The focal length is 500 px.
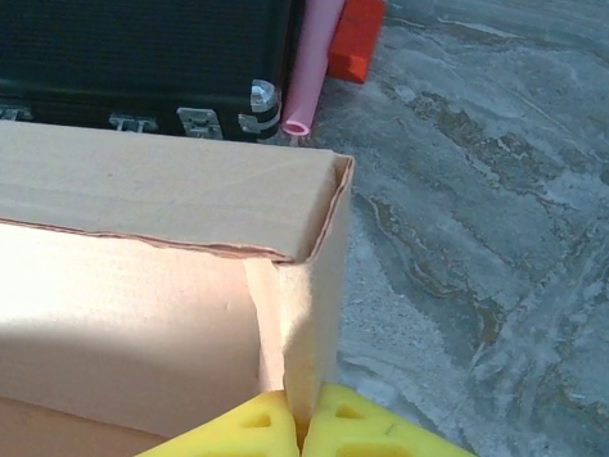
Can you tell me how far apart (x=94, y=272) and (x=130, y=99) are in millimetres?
228

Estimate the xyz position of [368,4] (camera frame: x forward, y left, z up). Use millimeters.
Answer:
(389, -49, 174)

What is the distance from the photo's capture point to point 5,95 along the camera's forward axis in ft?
1.123

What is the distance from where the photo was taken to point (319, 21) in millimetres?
381

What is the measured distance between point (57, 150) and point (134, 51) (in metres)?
0.267

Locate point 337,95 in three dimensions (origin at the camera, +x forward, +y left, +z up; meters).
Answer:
(0.395, -0.026, 0.104)

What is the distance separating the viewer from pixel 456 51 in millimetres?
409

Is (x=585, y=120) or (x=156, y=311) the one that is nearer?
(x=156, y=311)

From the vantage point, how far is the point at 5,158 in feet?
0.312

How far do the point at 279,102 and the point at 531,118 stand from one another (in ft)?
0.643

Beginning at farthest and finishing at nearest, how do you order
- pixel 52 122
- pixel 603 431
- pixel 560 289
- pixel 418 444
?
1. pixel 52 122
2. pixel 560 289
3. pixel 603 431
4. pixel 418 444

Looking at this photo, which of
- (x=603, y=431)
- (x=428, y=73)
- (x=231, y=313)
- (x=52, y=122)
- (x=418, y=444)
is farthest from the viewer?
(x=428, y=73)

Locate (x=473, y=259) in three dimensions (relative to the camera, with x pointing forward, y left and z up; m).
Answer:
(0.347, -0.116, -0.022)

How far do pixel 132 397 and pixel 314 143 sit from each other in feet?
0.868

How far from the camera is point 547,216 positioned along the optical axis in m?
0.357

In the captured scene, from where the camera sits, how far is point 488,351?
0.325 m

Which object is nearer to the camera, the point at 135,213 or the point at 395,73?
the point at 135,213

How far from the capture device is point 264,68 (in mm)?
328

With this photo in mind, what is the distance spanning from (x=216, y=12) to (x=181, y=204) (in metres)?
0.303

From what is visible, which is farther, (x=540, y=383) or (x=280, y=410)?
(x=540, y=383)

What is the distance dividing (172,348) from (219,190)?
0.073m

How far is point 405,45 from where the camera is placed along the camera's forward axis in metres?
0.412

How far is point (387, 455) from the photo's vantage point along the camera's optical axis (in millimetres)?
72
